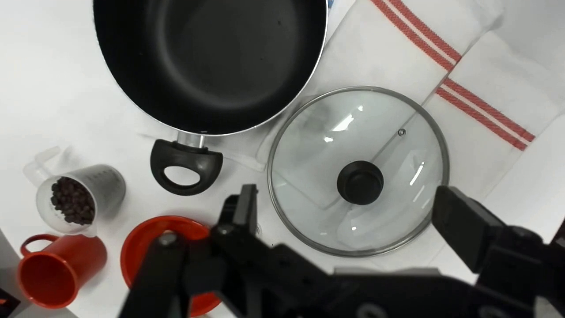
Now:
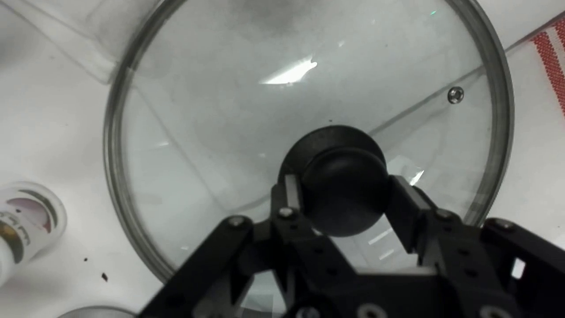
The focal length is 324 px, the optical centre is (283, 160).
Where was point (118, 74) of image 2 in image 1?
[266, 167]
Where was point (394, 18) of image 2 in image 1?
[365, 109]
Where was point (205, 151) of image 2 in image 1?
[306, 186]
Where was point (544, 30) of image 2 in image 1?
[440, 86]
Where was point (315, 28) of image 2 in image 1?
[334, 125]
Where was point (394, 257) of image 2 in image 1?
[410, 209]
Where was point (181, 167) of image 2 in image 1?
[299, 195]
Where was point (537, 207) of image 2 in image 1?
[478, 164]
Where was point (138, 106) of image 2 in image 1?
[276, 177]
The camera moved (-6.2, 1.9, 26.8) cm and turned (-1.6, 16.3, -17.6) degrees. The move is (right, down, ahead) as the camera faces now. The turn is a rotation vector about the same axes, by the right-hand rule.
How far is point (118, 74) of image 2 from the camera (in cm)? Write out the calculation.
Same point in image 1: (266, 167)
Lens distortion: small
Without the rotation = (266, 167) rotated by (1.6, -16.3, 17.6) degrees = (171, 138)
Shift in y = 138 - 74 = 64 px
Pixels from centre = 138 - 160 = -22 px
Depth = (focal length · move down - pixels from centre · move ahead) / shift = (324 · 1.9 - (-22) · 26.8) / 64 = (615.6 - (-589.6)) / 64 = 1205.2 / 64 = 18.8 cm
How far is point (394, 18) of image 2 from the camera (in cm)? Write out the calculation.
Same point in image 1: (365, 109)
Lens distortion: small
Without the rotation = (365, 109) rotated by (1.6, -16.3, 17.6) degrees = (285, 114)
Shift in x = 285 - 394 = -109 px
Pixels from centre = 285 - 283 = 2 px
Depth = (focal length · move right - pixels from centre · move ahead) / shift = (324 · (-6.2) - 2 · 26.8) / (-109) = (-2008.8 - 53.6) / (-109) = -2062.4 / (-109) = 18.9 cm
